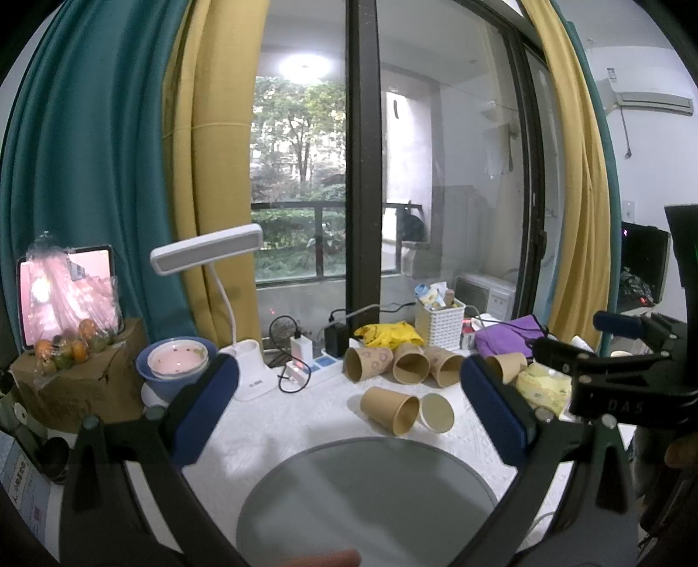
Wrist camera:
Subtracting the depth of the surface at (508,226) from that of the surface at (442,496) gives -27.5 in.
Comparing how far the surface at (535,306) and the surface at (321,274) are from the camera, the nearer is the surface at (321,274).
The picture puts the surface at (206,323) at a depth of 18.3 in.
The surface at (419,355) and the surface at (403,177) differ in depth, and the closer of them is the surface at (419,355).
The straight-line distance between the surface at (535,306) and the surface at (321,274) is 41.4 in.
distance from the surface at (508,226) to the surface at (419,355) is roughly 30.4 in
